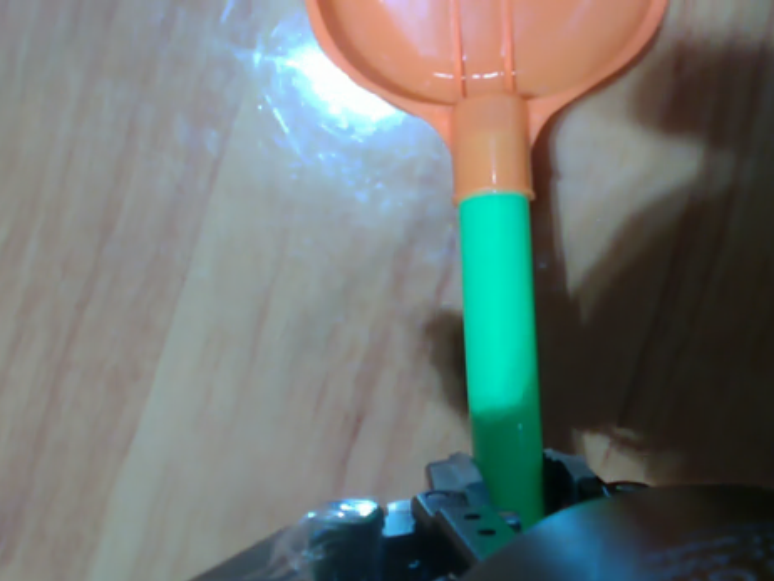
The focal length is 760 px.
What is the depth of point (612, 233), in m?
0.27
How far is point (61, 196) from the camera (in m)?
0.29
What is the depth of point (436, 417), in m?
0.29
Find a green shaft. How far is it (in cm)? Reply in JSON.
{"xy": [493, 211], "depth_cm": 18.7}
